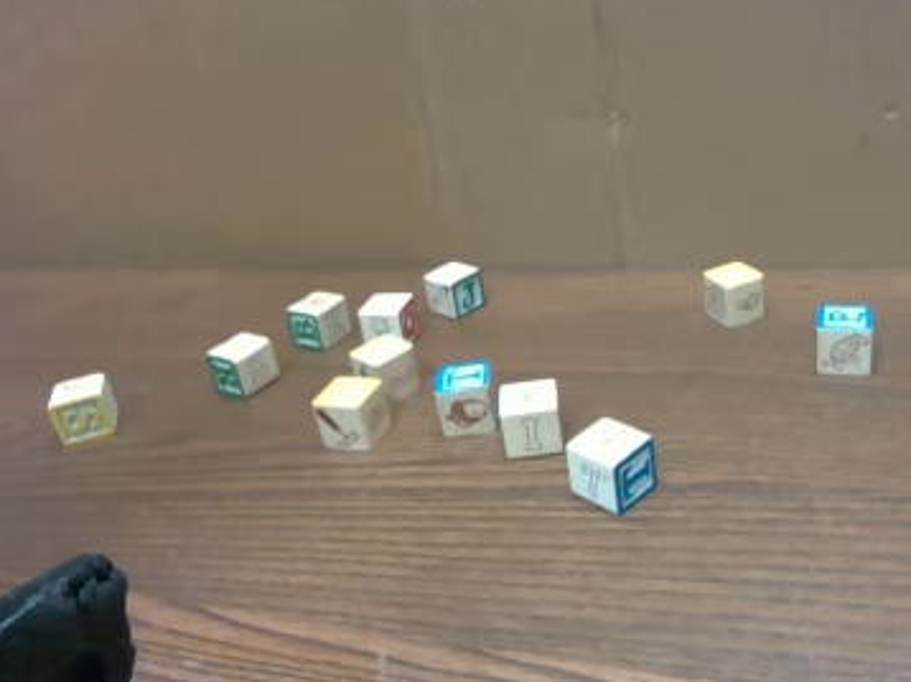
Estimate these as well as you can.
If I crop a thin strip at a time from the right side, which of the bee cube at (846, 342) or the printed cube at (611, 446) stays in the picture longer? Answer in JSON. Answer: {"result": "the printed cube"}
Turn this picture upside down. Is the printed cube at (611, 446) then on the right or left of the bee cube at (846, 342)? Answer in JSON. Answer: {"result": "right"}
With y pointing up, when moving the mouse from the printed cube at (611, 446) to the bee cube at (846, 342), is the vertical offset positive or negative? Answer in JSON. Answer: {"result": "positive"}
